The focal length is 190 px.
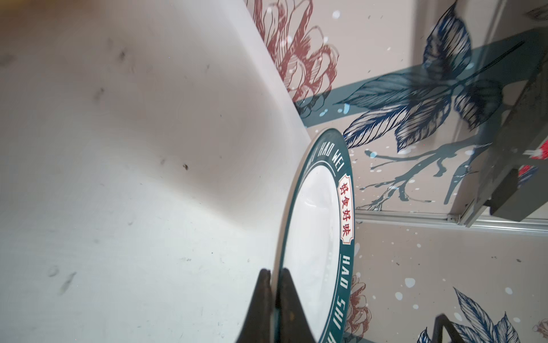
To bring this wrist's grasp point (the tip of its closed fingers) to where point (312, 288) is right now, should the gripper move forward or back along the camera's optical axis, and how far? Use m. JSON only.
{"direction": "forward", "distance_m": 0.066}

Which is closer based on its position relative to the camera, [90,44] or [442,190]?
[90,44]

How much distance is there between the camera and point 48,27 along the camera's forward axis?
0.116 meters

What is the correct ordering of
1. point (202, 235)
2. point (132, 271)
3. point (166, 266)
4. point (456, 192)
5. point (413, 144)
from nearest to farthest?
point (132, 271) → point (166, 266) → point (202, 235) → point (413, 144) → point (456, 192)

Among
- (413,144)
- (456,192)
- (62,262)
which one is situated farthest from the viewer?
(456,192)

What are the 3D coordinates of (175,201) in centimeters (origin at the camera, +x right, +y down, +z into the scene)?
(-9.3, 3.1, 18.5)

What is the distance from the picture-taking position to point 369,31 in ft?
1.030

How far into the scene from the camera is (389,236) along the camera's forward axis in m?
0.808

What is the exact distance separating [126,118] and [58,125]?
0.039 meters

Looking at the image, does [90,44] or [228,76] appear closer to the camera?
[90,44]

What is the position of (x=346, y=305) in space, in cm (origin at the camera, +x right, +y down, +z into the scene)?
(7.6, 13.3, 19.9)

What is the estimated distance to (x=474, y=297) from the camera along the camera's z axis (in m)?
0.611

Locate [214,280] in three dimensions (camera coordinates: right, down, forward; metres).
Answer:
(-0.067, 0.121, 0.221)

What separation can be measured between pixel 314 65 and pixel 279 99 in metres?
0.092

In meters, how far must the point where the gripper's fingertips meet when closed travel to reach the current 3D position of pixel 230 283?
0.180

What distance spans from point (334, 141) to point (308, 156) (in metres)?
0.058

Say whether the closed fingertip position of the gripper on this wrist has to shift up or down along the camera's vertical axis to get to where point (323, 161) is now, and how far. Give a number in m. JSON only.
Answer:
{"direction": "up", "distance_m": 0.056}

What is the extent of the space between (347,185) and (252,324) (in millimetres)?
176

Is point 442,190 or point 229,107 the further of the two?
point 442,190

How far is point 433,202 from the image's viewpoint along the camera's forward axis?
0.697 m

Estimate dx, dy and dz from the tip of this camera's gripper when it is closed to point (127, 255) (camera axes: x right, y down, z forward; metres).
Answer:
(-0.111, 0.013, 0.054)

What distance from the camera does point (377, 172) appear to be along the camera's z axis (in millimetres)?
631

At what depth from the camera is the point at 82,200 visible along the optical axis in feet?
0.419

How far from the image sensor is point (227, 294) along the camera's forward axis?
237mm

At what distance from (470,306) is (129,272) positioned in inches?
36.40

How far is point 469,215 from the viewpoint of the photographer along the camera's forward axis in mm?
628

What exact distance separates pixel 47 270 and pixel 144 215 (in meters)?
0.057
